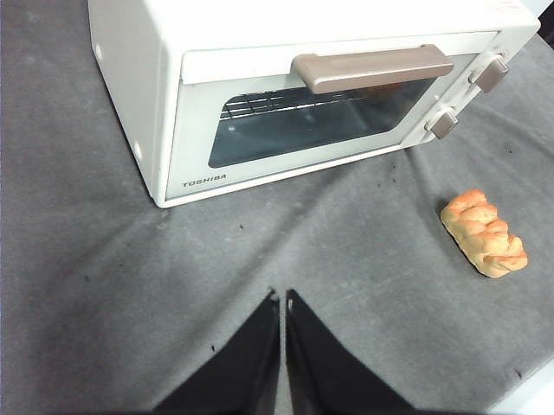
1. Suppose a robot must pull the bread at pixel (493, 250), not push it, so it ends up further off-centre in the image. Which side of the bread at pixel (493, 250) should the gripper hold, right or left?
Right.
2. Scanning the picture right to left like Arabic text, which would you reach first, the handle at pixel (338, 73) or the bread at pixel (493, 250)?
The bread.
